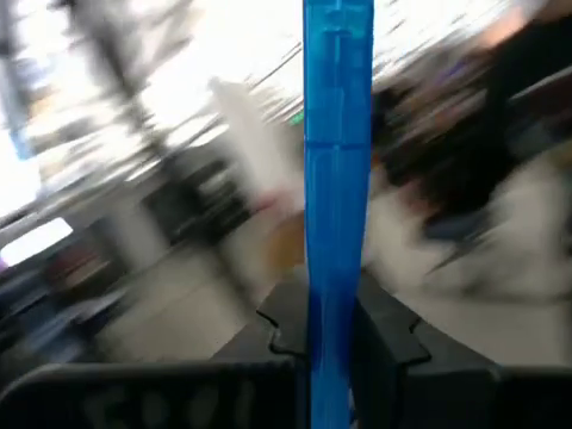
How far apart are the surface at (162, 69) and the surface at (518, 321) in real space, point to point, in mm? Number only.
3540

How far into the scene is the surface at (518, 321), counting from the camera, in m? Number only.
2.111

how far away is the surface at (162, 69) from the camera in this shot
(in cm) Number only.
369.0

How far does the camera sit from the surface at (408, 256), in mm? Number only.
3212

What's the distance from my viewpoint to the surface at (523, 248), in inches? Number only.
104.1

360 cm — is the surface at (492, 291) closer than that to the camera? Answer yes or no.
yes

